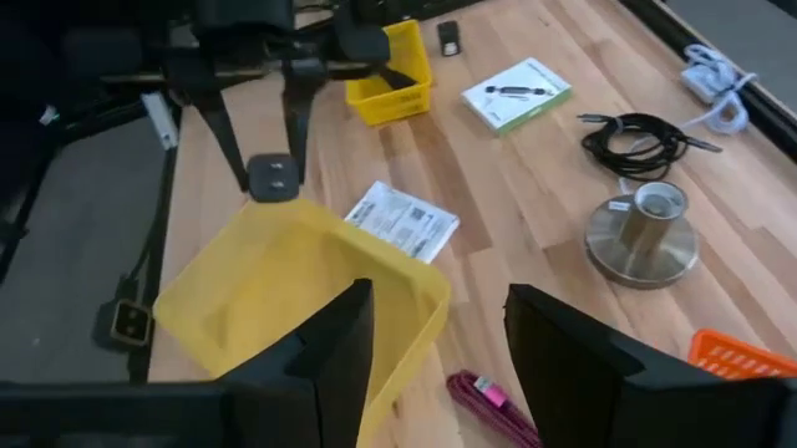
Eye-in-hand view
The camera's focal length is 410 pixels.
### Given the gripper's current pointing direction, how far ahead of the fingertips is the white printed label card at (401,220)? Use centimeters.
34.0

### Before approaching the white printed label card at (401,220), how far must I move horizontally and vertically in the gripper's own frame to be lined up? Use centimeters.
left 1.7, then down 10.1

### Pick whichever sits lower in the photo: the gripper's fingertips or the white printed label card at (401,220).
the gripper's fingertips

